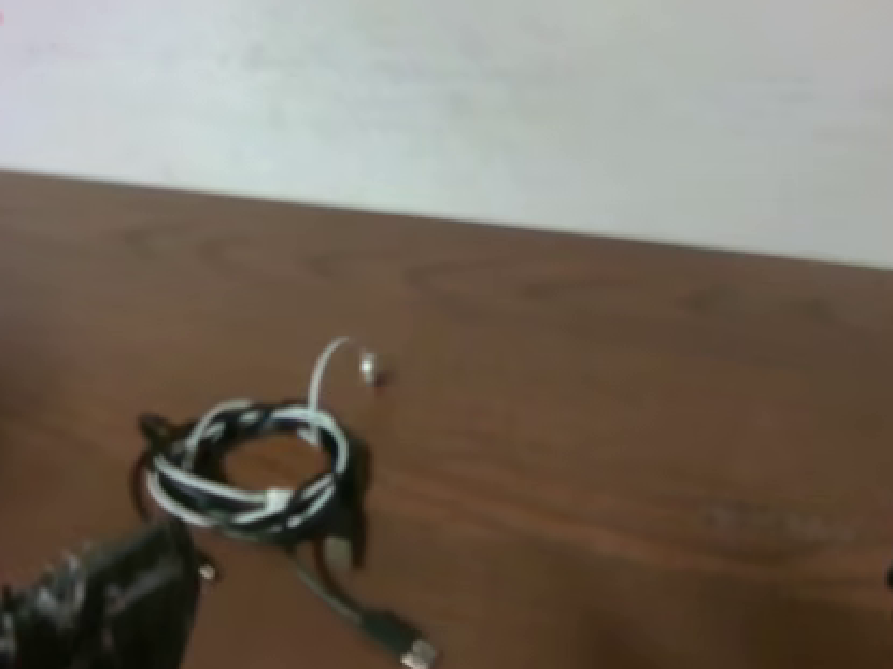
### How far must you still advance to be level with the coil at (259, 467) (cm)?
Approximately 27.2 centimetres

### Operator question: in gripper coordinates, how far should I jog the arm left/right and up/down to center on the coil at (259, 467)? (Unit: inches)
6.5 inches to the left; 7.1 inches down

